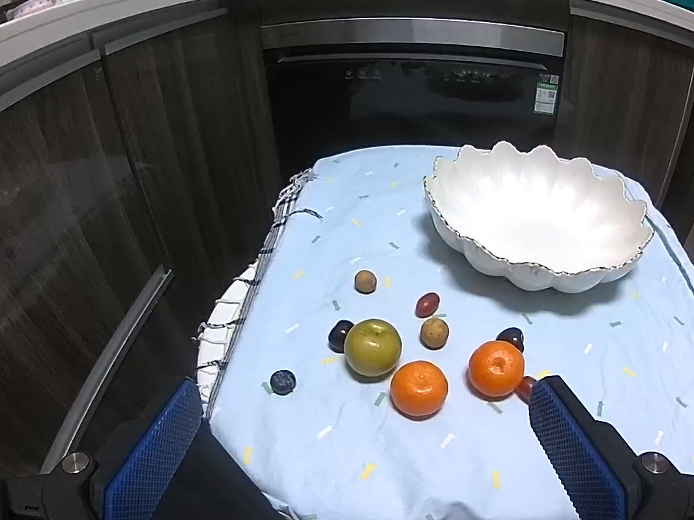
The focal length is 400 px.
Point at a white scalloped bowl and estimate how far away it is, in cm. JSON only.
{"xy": [534, 219], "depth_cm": 50.0}
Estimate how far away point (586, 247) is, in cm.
44.6
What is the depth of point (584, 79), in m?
0.629
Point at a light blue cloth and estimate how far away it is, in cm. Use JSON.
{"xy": [454, 493], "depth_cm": 24.8}
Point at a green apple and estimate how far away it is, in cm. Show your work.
Position in the image: (371, 343)
Opposite edges: (359, 374), (385, 321)
Apparent size = sqrt((385 - 359)**2 + (374 - 321)**2) = 59 px
Real size ~ 4.8 cm
Depth = focal length * real size / apparent size = 400 * 4.8 / 59 = 32.5 cm
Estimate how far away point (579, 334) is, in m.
0.354
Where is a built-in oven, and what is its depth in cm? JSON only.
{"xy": [349, 84], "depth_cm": 72.0}
